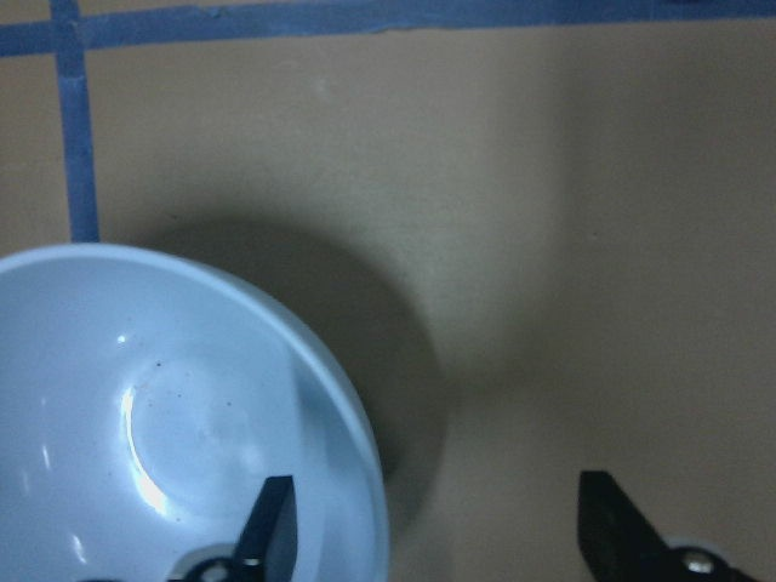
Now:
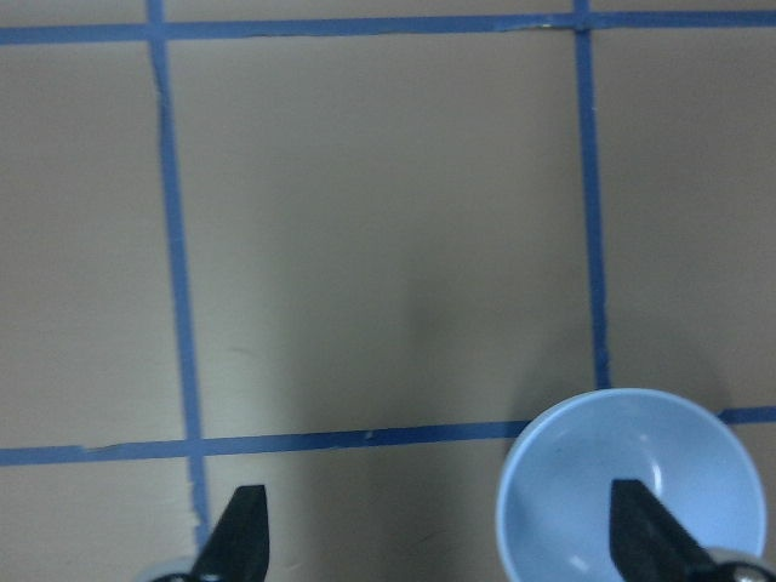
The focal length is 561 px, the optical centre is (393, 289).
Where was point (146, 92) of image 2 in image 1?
out of view
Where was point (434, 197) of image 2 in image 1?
out of view
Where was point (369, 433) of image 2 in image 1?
out of view
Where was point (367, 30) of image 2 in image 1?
out of view
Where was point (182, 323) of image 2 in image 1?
out of view
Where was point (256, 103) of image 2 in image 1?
out of view
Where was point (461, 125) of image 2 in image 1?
out of view
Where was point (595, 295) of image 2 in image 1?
out of view
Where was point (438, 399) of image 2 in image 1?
out of view
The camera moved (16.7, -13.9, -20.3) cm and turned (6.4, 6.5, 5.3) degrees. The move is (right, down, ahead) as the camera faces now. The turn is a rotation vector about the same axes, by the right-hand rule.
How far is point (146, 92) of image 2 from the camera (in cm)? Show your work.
Same point in image 1: out of view, so can't triangulate
Depth by eye ≈ 35.2 cm
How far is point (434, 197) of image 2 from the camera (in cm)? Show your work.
Same point in image 1: out of view, so can't triangulate
Depth by eye ≈ 35.8 cm
